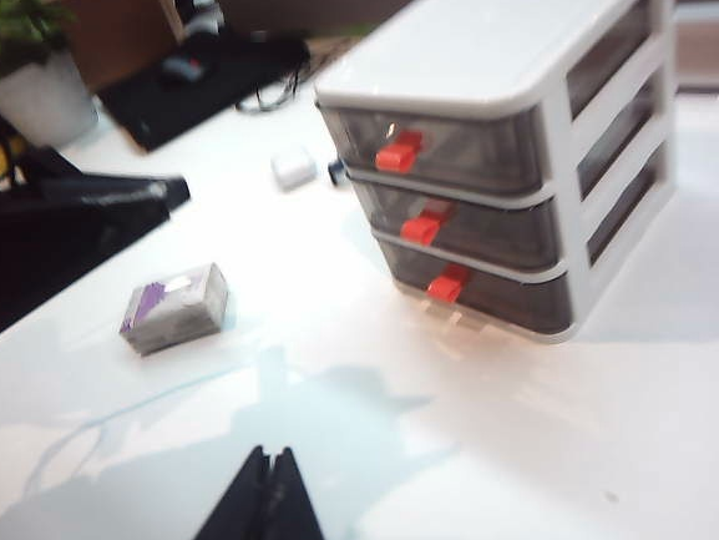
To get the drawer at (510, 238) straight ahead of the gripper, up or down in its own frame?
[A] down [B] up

[A] down

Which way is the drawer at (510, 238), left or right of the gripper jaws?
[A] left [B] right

[B] right

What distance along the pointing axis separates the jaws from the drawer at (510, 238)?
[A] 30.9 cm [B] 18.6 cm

[B] 18.6 cm

